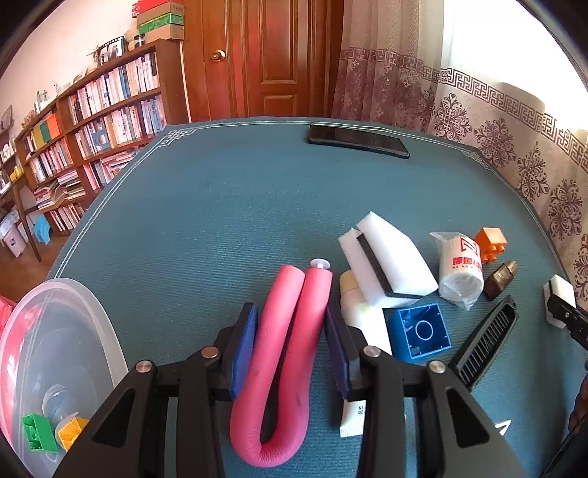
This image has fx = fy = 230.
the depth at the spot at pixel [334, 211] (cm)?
approximately 20.8 centimetres
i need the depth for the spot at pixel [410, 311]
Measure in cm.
approximately 11.8 centimetres
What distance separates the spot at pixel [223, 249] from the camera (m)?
approximately 0.178 metres
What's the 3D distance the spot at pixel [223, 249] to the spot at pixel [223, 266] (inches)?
approximately 0.7 inches
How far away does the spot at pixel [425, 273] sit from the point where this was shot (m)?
approximately 0.122 metres
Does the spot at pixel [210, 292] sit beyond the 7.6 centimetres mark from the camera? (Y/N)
Y
